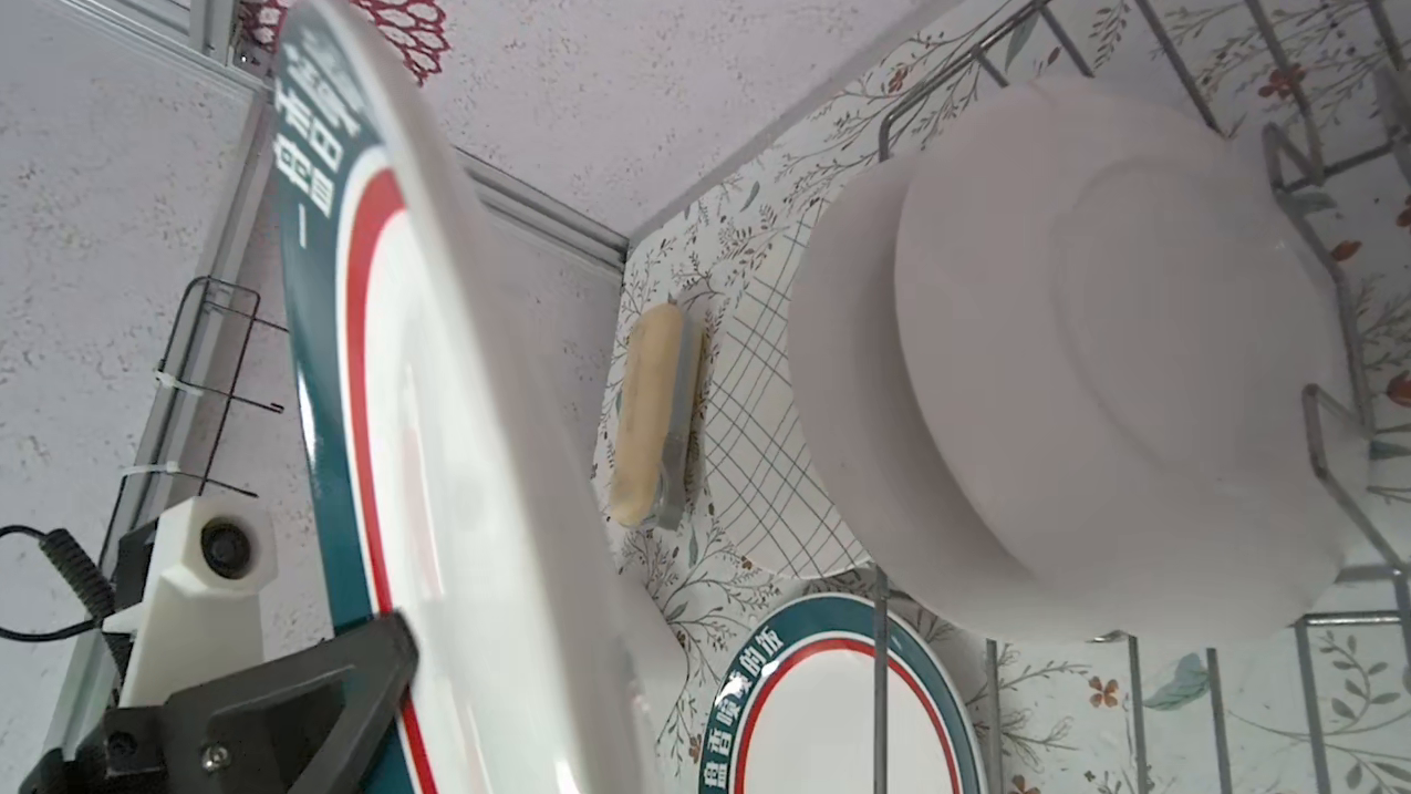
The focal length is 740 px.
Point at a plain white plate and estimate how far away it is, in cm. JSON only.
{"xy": [1114, 296], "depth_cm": 21.3}
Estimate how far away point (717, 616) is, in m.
0.528
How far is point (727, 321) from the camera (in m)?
0.613
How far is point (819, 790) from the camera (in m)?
0.411
